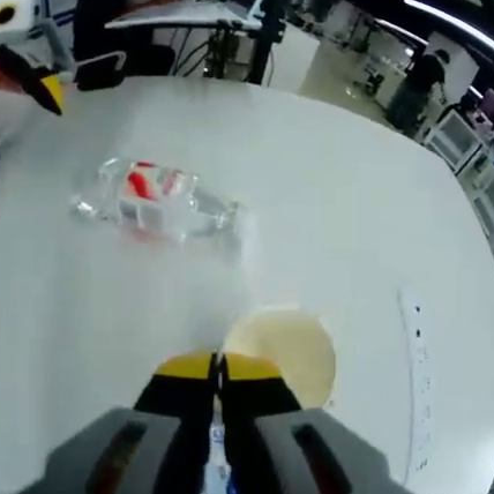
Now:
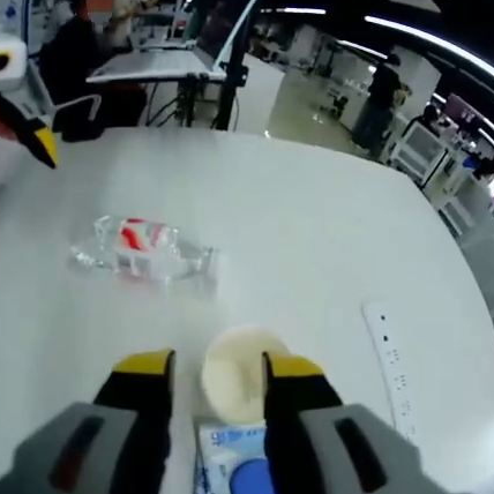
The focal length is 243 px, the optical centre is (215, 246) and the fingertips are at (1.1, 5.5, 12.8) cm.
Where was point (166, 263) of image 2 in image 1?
[181, 217]
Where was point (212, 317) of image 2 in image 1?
[235, 286]
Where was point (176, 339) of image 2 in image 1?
[191, 310]
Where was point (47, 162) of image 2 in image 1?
[53, 109]
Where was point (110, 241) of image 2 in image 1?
[116, 189]
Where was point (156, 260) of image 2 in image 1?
[169, 212]
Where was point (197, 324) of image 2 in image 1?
[217, 293]
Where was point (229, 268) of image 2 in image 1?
[257, 229]
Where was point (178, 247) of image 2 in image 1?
[196, 198]
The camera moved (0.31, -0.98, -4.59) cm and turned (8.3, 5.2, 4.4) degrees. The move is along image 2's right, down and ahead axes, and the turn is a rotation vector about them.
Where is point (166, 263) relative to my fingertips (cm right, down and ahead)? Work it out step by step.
Same point in image 1: (181, 217)
Lens distortion: small
Without the rotation = (181, 217) rotated by (-8.3, -5.2, -4.4) degrees = (158, 256)
Disparity in x = 158 - 166 = -8 px, too small to triangulate
Depth by eye ≈ 23.5 cm
Right of the camera = (x - centre x) × depth / focal length = (166 - 215) × 23.5 / 243 = -4.7 cm
Down from the camera = (y - centre y) × depth / focal length = (263 - 246) × 23.5 / 243 = 1.6 cm
Offset = (right, down, depth) - fingertips = (-4.7, 1.6, 23.5) - (1.1, 5.5, 12.8) = (-5.8, -3.9, 10.7) cm
Is that point where the fingertips would close? no
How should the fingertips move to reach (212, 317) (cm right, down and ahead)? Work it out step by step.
Same point in image 1: (235, 286)
Lens distortion: small
Without the rotation = (235, 286) rotated by (-8.3, -5.2, -4.4) degrees = (218, 322)
Disparity in x = 218 - 212 = 6 px, too small to triangulate
Depth by eye ≈ 25.2 cm
Right of the camera ≈ -0.3 cm
Down from the camera ≈ 7.6 cm
Offset = (right, down, depth) - fingertips = (-0.3, 7.6, 25.2) - (1.1, 5.5, 12.8) = (-1.4, 2.1, 12.4) cm
Is that point where the fingertips would close? no
